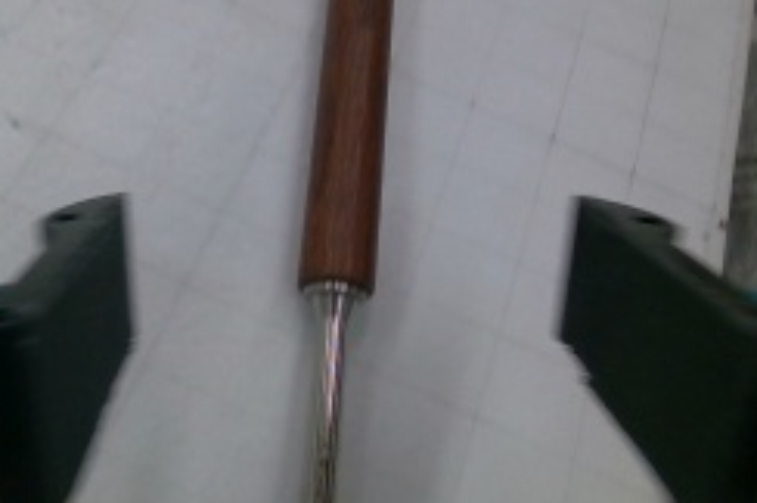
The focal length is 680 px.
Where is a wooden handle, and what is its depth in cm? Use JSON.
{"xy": [339, 249], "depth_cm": 14.5}
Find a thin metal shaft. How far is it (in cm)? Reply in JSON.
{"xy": [333, 296], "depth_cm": 14.7}
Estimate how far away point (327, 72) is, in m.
0.169
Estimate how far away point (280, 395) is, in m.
0.147
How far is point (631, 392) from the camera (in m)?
0.085
